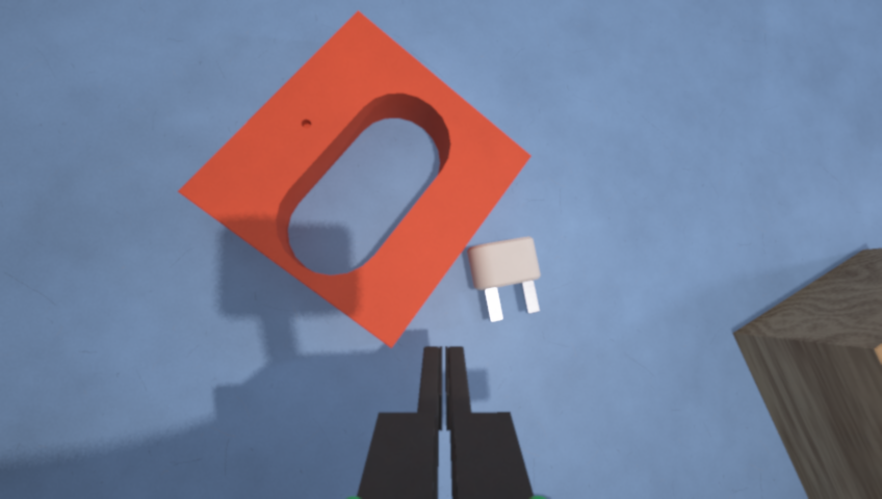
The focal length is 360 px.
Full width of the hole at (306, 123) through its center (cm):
0.4
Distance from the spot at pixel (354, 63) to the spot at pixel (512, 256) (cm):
12.5
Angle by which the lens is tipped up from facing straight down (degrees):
14
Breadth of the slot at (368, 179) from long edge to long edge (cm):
4.9
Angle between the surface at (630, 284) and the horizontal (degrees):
0
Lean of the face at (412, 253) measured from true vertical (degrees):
90
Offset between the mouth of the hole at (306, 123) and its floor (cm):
0.5
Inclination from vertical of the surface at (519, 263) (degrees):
90
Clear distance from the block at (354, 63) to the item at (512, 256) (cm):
0.5
